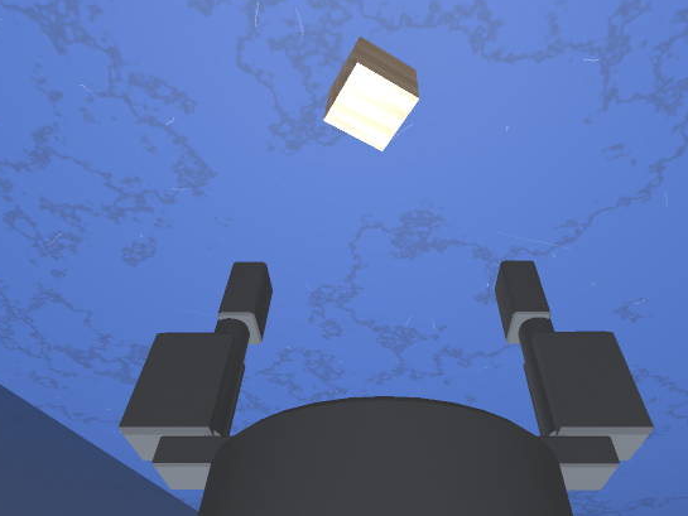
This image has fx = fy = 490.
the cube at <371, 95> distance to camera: 188 mm
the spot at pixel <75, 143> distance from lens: 246 mm
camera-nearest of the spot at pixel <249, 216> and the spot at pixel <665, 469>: the spot at pixel <249, 216>
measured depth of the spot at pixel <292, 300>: 319 mm
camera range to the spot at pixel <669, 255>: 273 mm
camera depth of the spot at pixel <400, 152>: 237 mm
